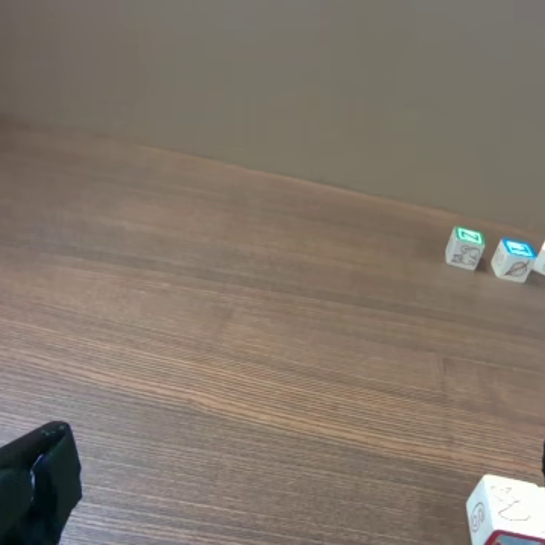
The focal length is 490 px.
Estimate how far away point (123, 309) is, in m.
0.353
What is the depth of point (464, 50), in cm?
52.3
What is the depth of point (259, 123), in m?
0.590
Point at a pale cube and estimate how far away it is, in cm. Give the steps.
Location: (465, 244)
Edge pixels: (460, 267), (469, 230)
Size in the image = sqrt((469 - 460)^2 + (267 - 230)^2) = 38 px
True size ≈ 3.8 cm
Distance from the camera = focal length * true size / size in the image = 490 * 3.8 / 38 = 49.0 cm
